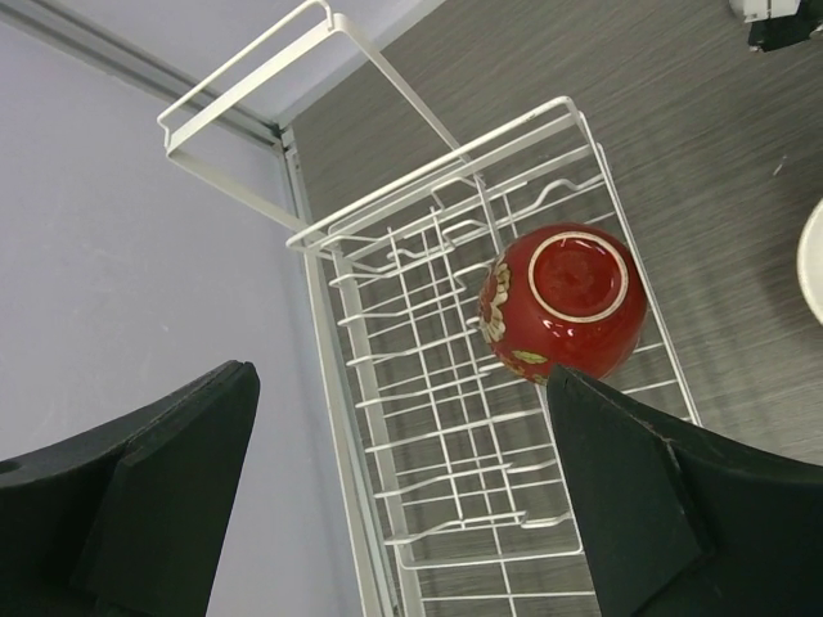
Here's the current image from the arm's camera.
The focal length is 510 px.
Do we move right or left to line up with the bowl at pixel <561, 295>?
right

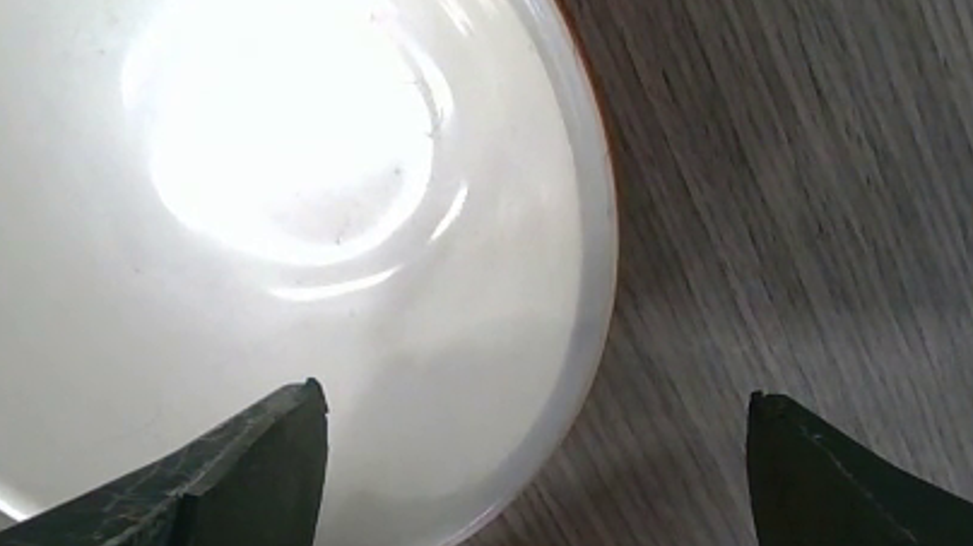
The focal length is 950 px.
Do we move right or left to line up with the bowl at pixel <186, 104>?
left

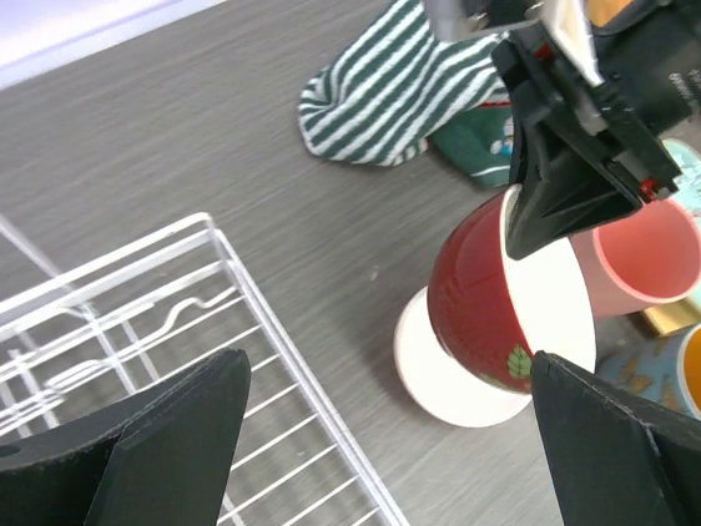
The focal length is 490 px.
Do we move right or left to line up with the tan plate at pixel <666, 318>?
right

